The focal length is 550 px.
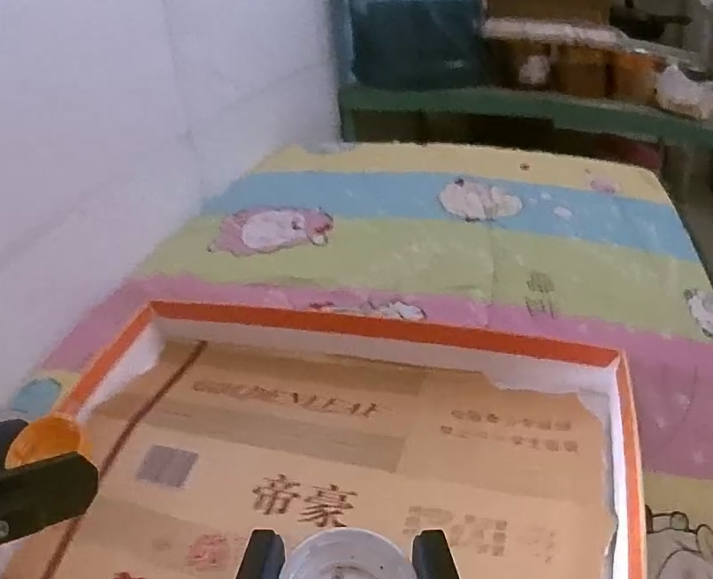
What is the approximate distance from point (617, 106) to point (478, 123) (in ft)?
2.562

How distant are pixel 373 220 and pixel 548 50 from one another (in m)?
0.686

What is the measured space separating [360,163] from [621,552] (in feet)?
1.793

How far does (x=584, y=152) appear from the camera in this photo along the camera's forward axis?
1.507 meters

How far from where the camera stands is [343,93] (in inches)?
39.81

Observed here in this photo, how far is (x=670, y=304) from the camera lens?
1.208ft

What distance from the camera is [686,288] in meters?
0.387

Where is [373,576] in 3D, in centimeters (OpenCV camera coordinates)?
(0.4, 6.1, 10.5)

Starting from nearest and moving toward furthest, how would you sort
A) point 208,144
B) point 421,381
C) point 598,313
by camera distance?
point 421,381, point 598,313, point 208,144

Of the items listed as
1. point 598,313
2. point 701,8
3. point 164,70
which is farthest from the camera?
point 701,8

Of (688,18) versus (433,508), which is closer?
(433,508)

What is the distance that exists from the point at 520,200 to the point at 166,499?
435 mm

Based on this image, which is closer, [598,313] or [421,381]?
[421,381]

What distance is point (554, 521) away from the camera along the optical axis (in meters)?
0.217

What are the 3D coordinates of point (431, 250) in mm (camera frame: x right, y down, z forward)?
(61, -33, 447)

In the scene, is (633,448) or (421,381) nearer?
(633,448)

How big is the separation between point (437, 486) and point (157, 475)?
142mm

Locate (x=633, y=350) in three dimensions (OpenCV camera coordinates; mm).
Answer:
(182, 33, 324)

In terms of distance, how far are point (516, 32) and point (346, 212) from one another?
0.672 m

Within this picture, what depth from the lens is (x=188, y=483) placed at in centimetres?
24.9

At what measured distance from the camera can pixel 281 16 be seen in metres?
0.749

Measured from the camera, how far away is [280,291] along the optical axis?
0.410 metres

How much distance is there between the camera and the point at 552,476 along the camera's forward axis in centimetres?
23.9
